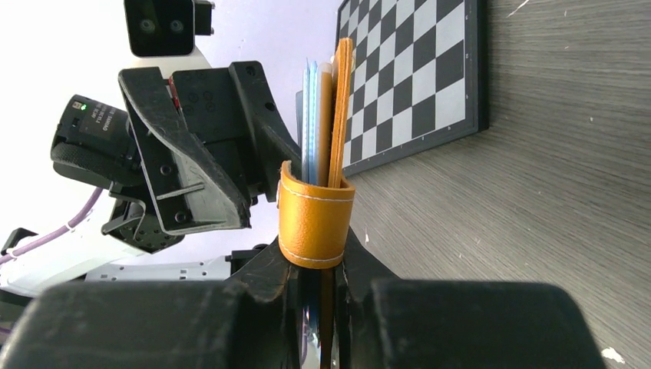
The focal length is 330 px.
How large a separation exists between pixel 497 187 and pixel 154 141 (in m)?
0.241

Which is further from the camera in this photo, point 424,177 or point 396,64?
point 396,64

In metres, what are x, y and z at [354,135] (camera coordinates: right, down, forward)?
(0.037, -0.069, 0.460)

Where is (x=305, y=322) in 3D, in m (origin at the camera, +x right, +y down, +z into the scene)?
(-0.007, 0.043, 0.104)

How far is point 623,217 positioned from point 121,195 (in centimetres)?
35.6

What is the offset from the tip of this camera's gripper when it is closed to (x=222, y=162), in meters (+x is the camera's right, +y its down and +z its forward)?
(-0.066, -0.032, 0.068)

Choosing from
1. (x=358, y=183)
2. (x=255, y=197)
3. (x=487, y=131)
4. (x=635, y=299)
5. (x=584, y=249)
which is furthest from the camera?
(x=358, y=183)

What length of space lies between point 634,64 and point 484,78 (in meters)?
0.098

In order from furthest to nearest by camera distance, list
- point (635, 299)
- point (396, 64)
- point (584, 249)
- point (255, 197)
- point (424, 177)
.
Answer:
point (396, 64) > point (424, 177) > point (255, 197) > point (584, 249) > point (635, 299)

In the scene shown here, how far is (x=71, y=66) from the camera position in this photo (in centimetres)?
58.9

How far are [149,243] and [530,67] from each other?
1.205 feet

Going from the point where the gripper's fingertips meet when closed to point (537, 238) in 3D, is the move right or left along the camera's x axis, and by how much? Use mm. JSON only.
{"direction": "right", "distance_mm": 142}

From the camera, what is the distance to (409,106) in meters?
0.342

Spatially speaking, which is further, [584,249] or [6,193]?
[6,193]

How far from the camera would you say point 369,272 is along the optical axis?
83 mm

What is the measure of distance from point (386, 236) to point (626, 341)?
23.7 centimetres

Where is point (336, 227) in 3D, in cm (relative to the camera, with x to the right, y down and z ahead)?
(0.3, 1.2, 9.4)

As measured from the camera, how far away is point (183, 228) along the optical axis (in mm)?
191

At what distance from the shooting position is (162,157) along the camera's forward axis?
0.639 ft

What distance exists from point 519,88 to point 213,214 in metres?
0.232

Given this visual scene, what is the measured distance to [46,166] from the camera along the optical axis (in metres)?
0.639

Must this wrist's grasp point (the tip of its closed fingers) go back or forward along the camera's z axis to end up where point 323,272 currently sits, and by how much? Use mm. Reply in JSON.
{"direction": "back", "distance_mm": 48}

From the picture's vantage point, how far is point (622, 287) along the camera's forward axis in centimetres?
17.2

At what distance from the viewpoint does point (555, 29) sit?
22.4 cm

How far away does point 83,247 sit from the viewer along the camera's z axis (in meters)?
0.340

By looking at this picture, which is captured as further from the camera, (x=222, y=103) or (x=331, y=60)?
(x=331, y=60)

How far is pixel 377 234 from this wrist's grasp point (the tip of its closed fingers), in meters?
0.271
